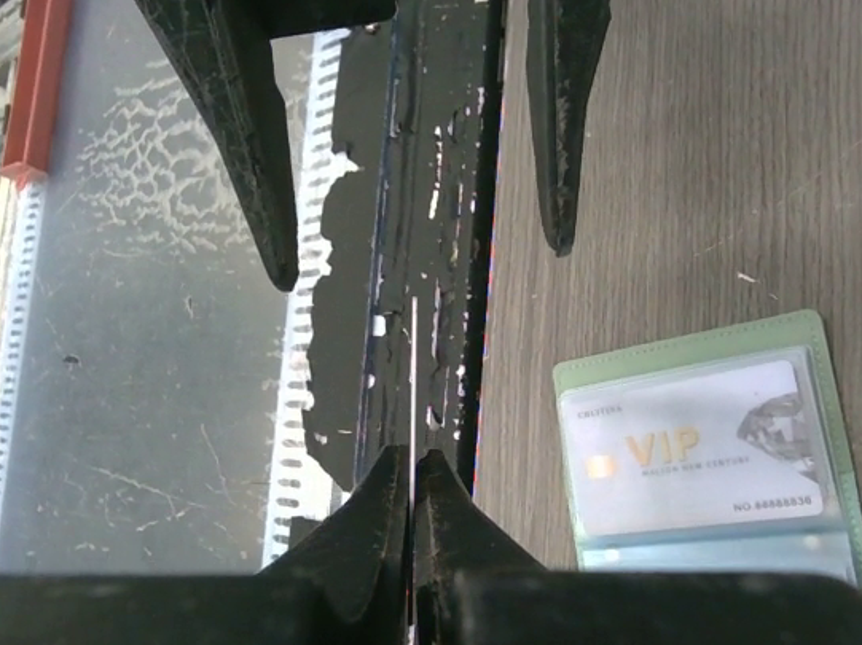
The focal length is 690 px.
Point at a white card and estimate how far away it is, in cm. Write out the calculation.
Pixel: (692, 445)
Edges: (568, 462), (820, 435)
Apparent size = sqrt((820 - 568)^2 + (462 - 435)^2) = 253 px
Physical size: about 9.0 cm
Depth = focal length * physical size / apparent size = 690 * 9.0 / 253 = 24.5 cm
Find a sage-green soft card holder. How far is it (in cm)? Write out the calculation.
Pixel: (711, 483)
Edges: (571, 504), (850, 453)
Apparent size = sqrt((850 - 571)^2 + (504 - 453)^2) = 284 px
Physical size: about 10.0 cm
Depth = focal length * physical size / apparent size = 690 * 10.0 / 284 = 24.3 cm
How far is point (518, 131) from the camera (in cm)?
33.1
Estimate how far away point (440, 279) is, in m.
0.348
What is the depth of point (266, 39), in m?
0.185
